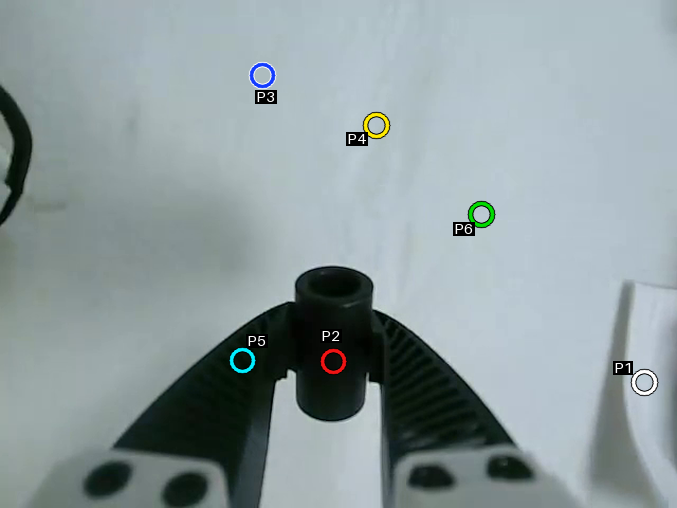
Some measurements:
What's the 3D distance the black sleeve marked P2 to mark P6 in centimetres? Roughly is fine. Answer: 10 cm
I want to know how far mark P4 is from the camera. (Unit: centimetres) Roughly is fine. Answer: 19 cm
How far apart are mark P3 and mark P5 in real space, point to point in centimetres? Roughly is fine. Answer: 12 cm
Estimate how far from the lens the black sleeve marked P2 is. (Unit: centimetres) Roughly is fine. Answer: 12 cm
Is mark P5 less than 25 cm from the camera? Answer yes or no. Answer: yes
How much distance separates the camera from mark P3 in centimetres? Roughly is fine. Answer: 18 cm
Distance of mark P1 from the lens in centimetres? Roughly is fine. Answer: 20 cm
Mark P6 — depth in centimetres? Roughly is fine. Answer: 19 cm
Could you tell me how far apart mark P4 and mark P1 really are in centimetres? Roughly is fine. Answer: 16 cm
